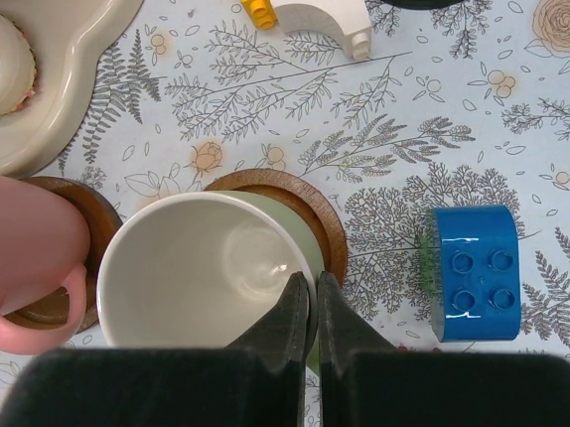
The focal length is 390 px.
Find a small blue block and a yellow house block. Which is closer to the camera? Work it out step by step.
Small blue block: pixel (478, 282), depth ≈ 16.3 cm
Yellow house block: pixel (256, 6), depth ≈ 21.6 cm
Comparison: 16.3 < 21.6
Answer: small blue block
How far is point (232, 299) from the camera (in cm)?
20.8
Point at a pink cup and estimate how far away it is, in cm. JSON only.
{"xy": [45, 237], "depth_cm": 20.7}
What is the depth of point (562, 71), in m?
0.228
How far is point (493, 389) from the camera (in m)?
0.032
